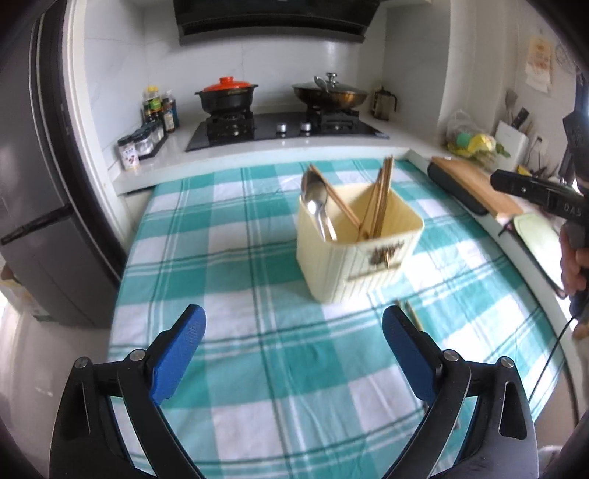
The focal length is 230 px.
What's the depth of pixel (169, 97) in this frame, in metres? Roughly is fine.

0.79 m.

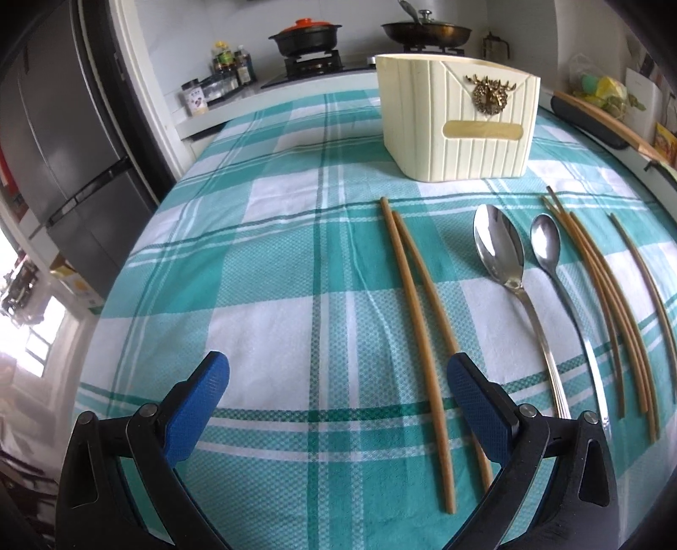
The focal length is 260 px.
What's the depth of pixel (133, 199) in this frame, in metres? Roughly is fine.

0.64 m.

